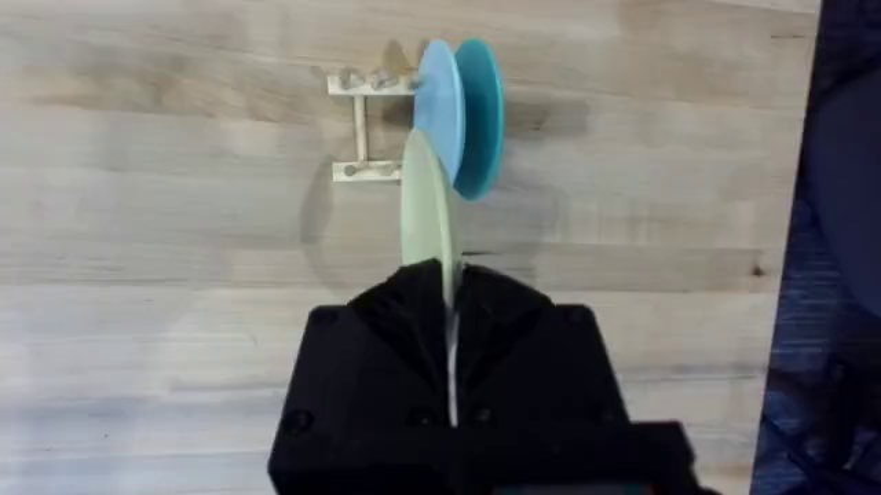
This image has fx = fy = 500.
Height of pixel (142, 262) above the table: 0cm.
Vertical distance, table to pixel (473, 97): 8cm.
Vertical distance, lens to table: 43cm.
